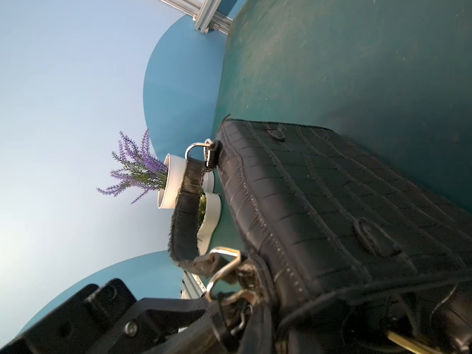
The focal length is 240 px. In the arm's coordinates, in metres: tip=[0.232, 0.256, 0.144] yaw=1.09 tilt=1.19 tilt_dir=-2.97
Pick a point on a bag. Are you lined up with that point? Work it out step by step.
Bag: pixel (385, 280)
Where the gripper would land, going straight down: (437, 311)
Offset right in the picture ≈ 0.034 m (measured in the arm's xy plane; from this camera angle, the point appears left of the landing spot)
Offset up in the picture ≈ 0.017 m
Picture right, in the arm's axes = (cos(yaw), sin(yaw)) = (cos(1.09), sin(1.09)) = (0.462, 0.887)
Picture up, in the arm's axes = (-sin(yaw), cos(yaw)) = (-0.887, 0.462)
Move = offset right × picture right + offset up × picture up = 0.034 × (0.462, 0.887) + 0.017 × (-0.887, 0.462) = (0.001, 0.038) m
Goal = tip + move = (0.232, 0.256) + (0.001, 0.038) = (0.233, 0.294) m
Length of the move = √(0.001² + 0.038²) = 0.038 m
Lined up (within 0.02 m)? 0.038 ≥ 0.02, so no
